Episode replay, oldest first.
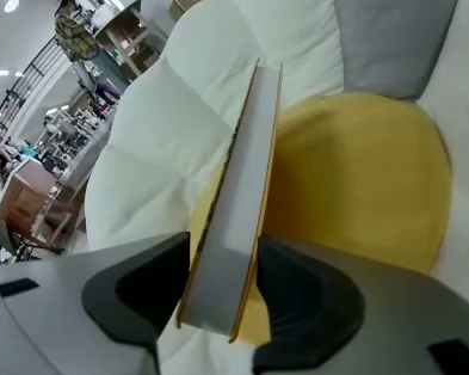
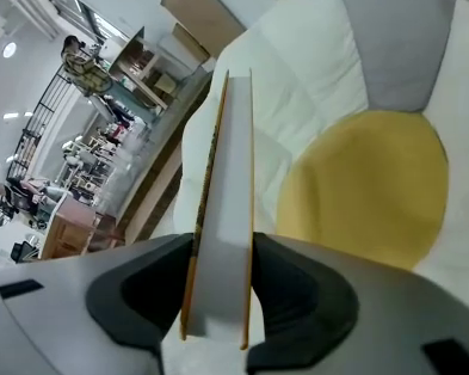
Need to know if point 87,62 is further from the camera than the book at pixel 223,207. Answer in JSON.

{"answer": true}

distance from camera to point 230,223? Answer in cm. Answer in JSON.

{"answer_cm": 10.4}

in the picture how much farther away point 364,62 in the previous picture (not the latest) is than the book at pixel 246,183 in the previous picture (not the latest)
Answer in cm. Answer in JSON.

{"answer_cm": 10.4}

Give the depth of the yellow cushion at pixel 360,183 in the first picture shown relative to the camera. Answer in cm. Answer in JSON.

{"answer_cm": 15.6}

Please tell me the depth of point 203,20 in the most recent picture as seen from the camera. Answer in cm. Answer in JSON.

{"answer_cm": 107.2}

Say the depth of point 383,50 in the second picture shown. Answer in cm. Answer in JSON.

{"answer_cm": 25.3}

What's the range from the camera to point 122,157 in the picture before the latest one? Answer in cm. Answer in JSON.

{"answer_cm": 35.1}

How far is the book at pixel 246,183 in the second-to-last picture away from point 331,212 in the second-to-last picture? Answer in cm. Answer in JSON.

{"answer_cm": 10.5}

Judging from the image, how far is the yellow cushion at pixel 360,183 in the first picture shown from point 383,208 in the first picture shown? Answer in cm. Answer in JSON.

{"answer_cm": 3.2}

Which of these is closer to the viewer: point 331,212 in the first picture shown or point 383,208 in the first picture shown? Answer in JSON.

{"answer": "point 383,208 in the first picture shown"}

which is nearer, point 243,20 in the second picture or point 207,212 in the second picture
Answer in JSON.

{"answer": "point 207,212 in the second picture"}

